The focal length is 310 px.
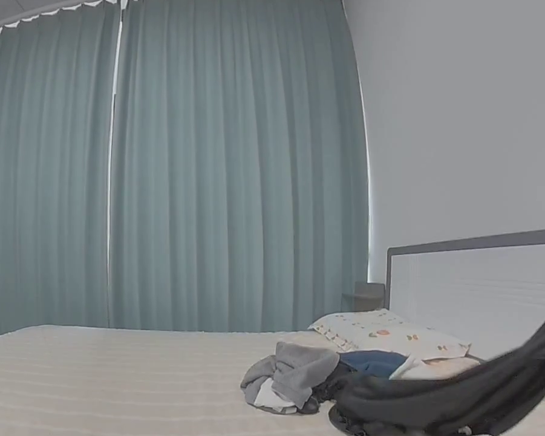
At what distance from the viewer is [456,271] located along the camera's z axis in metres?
1.202

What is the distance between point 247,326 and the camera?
6.188 ft

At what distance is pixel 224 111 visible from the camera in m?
2.090

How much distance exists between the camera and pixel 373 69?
2044 millimetres

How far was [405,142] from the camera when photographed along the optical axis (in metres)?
1.713

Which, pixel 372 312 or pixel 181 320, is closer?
pixel 372 312

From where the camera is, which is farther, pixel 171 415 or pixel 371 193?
pixel 371 193

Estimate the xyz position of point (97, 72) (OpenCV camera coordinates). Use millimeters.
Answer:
(-1186, -1120, 2007)

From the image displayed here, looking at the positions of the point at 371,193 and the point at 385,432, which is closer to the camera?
the point at 385,432

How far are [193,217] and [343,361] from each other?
140.8 centimetres

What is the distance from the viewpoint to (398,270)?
1.634m

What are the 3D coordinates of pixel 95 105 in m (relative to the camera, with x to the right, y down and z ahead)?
(-1.176, -0.844, 1.965)

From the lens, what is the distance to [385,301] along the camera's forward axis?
1.724 meters

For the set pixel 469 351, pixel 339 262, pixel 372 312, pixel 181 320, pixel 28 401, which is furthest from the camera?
pixel 339 262

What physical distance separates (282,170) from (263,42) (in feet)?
3.243

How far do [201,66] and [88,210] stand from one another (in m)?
1.263

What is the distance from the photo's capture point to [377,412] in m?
0.518

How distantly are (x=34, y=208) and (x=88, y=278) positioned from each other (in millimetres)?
656

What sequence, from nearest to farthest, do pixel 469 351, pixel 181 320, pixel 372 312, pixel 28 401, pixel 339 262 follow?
pixel 28 401, pixel 469 351, pixel 372 312, pixel 181 320, pixel 339 262

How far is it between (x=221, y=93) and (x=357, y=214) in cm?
120.1

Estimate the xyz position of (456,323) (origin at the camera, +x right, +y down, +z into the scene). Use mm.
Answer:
(743, 371, 1139)

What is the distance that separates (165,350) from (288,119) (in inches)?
65.60

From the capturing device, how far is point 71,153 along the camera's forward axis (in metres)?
1.889
